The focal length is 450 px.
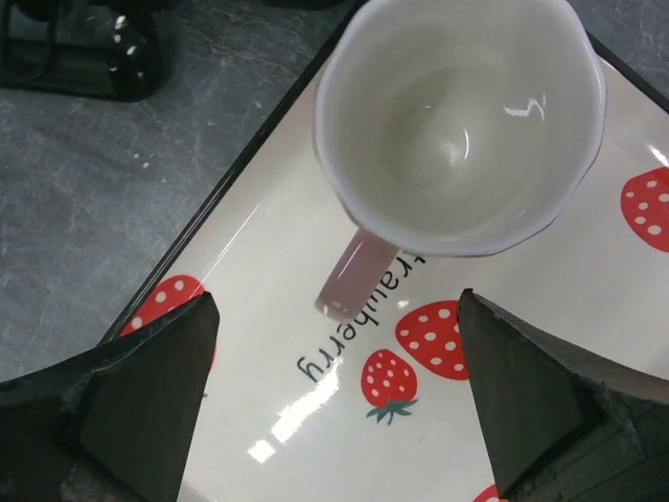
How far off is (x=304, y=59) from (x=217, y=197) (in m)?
0.09

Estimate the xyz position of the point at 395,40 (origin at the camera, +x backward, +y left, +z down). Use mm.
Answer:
(-141, -19, -66)

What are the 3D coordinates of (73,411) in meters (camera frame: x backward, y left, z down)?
(-0.071, 0.041, 0.025)

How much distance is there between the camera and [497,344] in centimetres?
11.4

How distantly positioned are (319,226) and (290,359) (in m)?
0.08

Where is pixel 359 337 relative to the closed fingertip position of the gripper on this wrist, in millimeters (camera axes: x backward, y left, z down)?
(-108, -13, 32)

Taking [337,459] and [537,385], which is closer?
[537,385]

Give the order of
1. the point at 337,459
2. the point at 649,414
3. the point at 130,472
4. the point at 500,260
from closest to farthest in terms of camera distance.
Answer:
the point at 649,414 < the point at 130,472 < the point at 500,260 < the point at 337,459

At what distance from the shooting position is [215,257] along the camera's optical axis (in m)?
0.26

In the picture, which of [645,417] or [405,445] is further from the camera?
[405,445]

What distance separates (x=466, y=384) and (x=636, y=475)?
0.659ft

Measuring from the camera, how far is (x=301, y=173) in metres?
0.25

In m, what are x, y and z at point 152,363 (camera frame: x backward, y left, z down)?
(-0.100, 0.040, 0.025)

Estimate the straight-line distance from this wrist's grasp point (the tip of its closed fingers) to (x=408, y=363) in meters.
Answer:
0.12

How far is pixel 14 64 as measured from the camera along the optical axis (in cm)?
23.5

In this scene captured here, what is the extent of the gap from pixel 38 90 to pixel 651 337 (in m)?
0.36

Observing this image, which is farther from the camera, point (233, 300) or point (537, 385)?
point (233, 300)

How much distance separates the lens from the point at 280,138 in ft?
0.80

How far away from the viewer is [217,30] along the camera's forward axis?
24.6 centimetres

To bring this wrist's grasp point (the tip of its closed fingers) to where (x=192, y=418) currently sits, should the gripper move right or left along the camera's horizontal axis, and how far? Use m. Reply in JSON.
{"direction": "left", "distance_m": 0.040}

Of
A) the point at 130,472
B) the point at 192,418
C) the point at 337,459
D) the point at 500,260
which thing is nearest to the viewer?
the point at 130,472

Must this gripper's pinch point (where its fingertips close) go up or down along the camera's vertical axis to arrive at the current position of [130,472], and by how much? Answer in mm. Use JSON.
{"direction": "down", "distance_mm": 27}

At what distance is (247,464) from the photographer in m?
0.27

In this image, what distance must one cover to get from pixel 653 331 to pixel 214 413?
9.95 inches

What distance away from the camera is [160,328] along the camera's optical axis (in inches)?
4.33

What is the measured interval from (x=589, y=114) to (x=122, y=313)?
25.0 cm

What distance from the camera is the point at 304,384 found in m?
0.26
